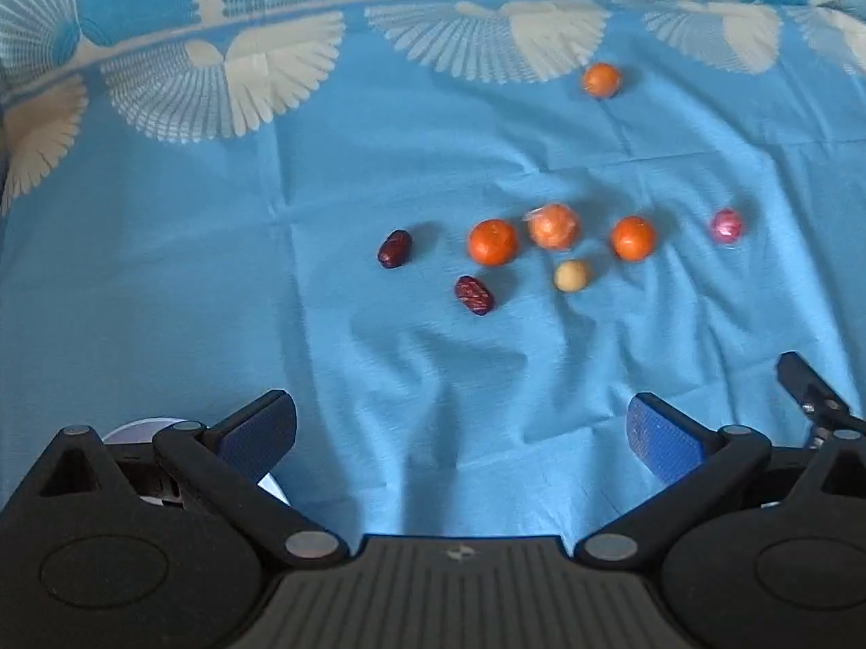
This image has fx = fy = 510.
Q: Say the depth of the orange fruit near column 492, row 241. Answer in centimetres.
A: 38.8 cm
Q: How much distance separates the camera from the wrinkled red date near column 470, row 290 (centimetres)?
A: 37.7 cm
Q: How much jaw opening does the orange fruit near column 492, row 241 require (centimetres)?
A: 3.8 cm
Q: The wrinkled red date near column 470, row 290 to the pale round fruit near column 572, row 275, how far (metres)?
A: 0.081 m
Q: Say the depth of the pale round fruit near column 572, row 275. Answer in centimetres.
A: 38.8 cm
